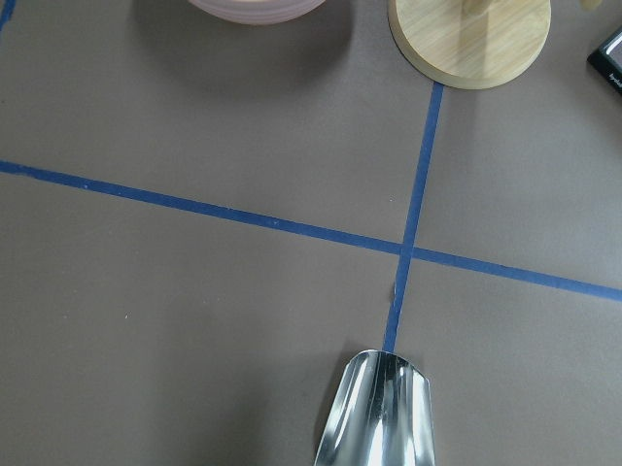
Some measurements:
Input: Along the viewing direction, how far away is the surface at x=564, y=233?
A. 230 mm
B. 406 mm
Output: B. 406 mm
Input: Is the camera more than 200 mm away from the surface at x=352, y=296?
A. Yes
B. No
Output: A. Yes
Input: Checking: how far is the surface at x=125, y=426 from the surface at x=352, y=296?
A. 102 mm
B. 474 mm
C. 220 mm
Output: C. 220 mm
